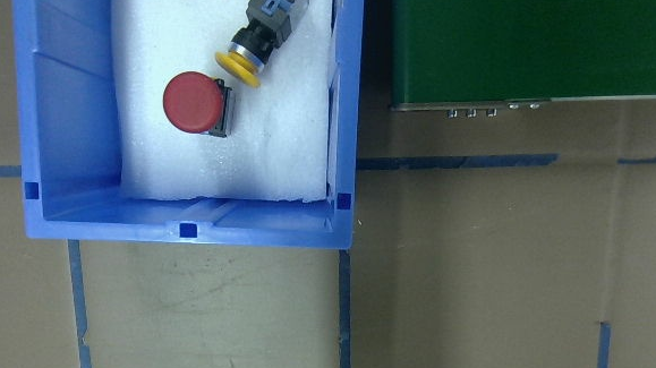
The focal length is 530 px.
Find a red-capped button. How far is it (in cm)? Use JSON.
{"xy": [192, 96], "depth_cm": 33.4}
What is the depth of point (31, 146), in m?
0.312
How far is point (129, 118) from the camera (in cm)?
40.9
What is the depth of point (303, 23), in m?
0.399
